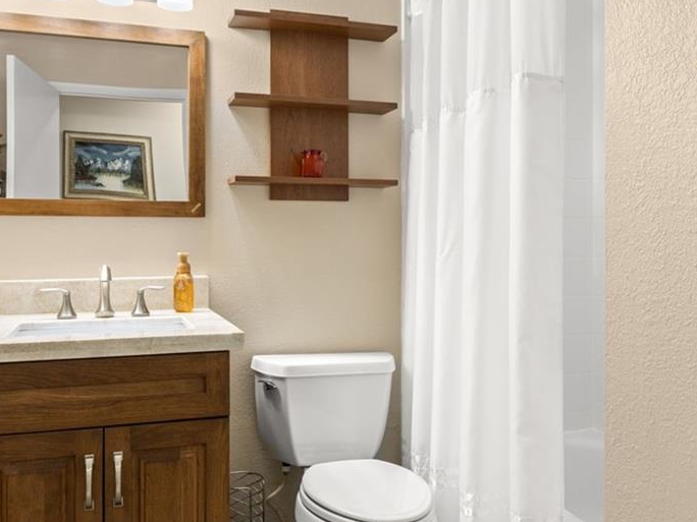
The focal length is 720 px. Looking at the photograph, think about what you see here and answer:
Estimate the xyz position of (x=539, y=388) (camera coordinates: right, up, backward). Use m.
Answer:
(0.44, -0.30, -1.67)

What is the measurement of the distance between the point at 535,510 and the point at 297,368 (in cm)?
82

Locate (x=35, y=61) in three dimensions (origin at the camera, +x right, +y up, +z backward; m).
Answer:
(-0.98, 0.62, -2.22)

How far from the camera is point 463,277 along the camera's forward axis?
199 centimetres

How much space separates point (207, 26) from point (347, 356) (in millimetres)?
1190

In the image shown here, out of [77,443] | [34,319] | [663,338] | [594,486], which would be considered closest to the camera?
[663,338]

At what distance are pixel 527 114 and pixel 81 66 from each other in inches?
55.9

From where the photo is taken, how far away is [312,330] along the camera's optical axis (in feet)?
8.23

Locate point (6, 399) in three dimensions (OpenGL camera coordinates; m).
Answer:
(-0.78, -0.31, -1.61)

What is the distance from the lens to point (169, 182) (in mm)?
2335

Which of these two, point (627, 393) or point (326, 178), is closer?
point (627, 393)

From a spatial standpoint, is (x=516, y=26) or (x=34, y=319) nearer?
(x=516, y=26)

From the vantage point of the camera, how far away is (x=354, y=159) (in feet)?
8.43

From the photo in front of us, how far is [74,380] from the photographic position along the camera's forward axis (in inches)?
65.3

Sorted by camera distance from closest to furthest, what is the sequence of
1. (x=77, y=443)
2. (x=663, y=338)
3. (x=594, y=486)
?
(x=663, y=338)
(x=77, y=443)
(x=594, y=486)

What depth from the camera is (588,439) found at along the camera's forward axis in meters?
2.74

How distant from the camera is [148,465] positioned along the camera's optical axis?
5.62ft

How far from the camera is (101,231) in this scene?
2.28 meters

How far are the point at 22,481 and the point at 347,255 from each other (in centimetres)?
130

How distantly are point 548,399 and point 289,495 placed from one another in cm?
115

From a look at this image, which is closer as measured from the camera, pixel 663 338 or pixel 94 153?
pixel 663 338

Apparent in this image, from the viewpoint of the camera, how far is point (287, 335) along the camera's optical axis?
8.13 feet

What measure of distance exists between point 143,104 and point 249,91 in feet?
1.17
